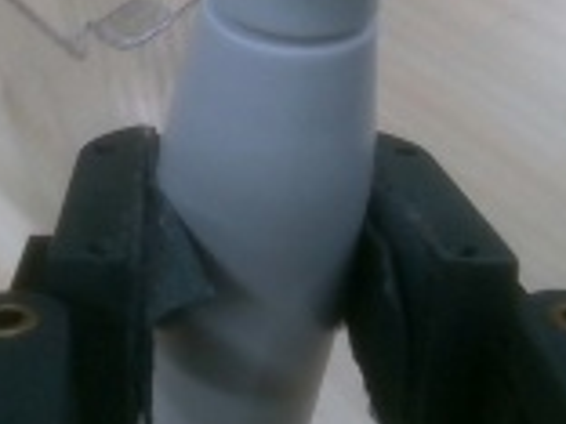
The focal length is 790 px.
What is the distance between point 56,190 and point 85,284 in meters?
0.224

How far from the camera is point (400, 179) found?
93 mm

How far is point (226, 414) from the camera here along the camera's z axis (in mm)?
101

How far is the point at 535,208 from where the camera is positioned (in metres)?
0.298

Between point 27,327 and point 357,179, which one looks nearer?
point 27,327

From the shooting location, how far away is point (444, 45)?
33.4cm

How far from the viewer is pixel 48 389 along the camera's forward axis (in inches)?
2.37

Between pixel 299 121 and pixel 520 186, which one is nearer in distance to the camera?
pixel 299 121

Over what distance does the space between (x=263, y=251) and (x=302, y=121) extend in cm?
1.6

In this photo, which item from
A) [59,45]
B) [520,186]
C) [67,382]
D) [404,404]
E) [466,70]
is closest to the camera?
[67,382]

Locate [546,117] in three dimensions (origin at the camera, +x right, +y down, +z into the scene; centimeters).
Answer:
(10.0, -3.7, 31.9)

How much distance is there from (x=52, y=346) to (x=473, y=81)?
0.284 m

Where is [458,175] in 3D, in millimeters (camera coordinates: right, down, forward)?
(63, -14, 301)

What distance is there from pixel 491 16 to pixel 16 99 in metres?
0.202

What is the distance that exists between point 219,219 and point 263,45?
0.065 feet

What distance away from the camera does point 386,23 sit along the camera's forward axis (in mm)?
339

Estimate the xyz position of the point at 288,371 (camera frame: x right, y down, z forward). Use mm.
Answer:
(0, 19, 99)

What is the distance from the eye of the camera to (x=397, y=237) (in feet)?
0.282

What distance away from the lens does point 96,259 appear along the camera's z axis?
0.236ft

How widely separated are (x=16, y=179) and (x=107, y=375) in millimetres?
229

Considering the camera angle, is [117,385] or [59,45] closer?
[117,385]

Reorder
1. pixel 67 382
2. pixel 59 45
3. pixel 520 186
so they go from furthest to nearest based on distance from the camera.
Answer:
pixel 520 186 > pixel 59 45 > pixel 67 382

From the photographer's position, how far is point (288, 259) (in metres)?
0.088
